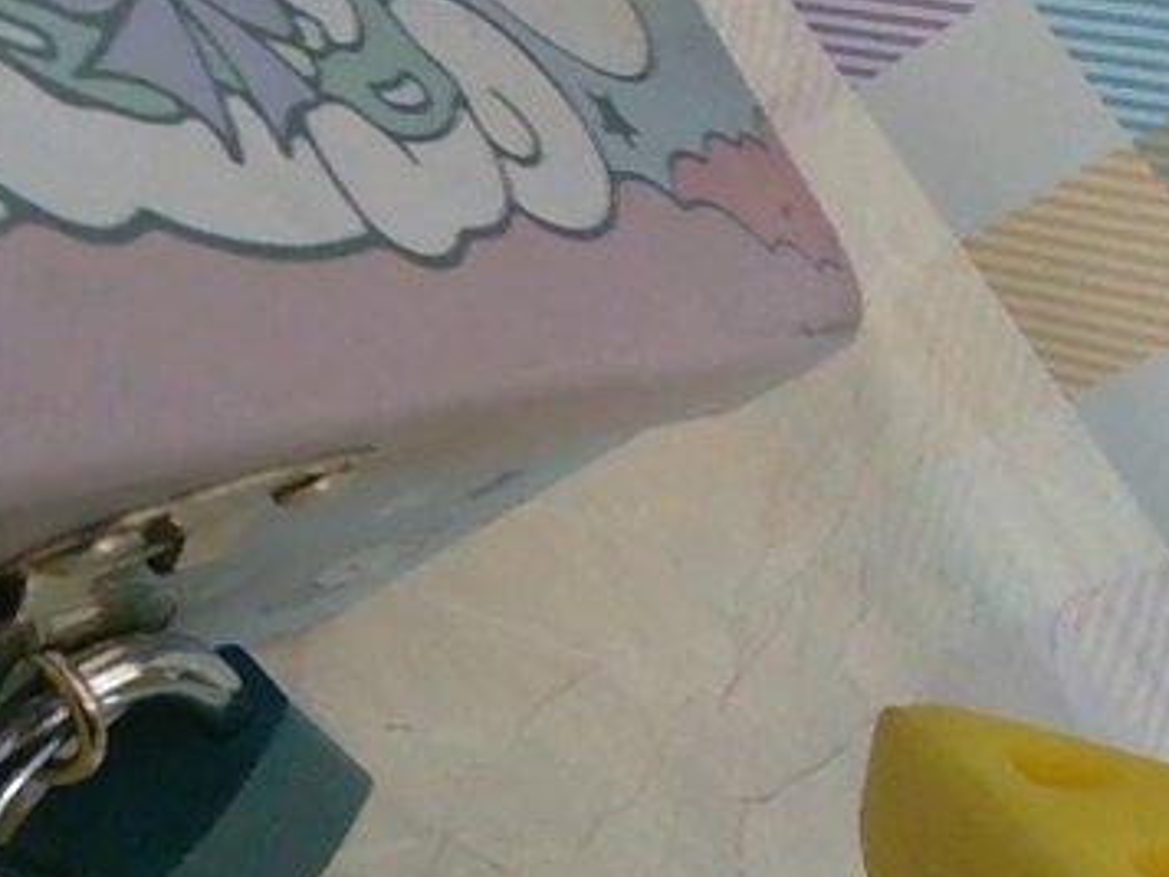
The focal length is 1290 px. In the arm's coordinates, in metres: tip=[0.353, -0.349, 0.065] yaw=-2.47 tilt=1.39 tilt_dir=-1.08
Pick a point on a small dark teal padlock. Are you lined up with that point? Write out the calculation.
Small dark teal padlock: pixel (188, 852)
Going straight down, the gripper lands at: (350, 825)
Error right in the image ≈ -0.017 m
Error up in the image ≈ -0.008 m
Image right, in the arm's axes = (cos(yaw), sin(yaw)) = (cos(-2.47), sin(-2.47)) = (-0.783, -0.622)
Image up, in the arm's axes = (-sin(yaw), cos(yaw)) = (0.622, -0.783)
Move = error right · image right + error up · image up = -0.017 · (-0.783, -0.622) + (-0.008) · (0.622, -0.783) = (0.008, 0.017) m
Target = tip + move = (0.353, -0.349) + (0.008, 0.017) = (0.361, -0.332) m
Length of the move = √(0.008² + 0.017²) = 0.019 m
Lined up (within 0.02 m)? 0.019 < 0.02, so yes
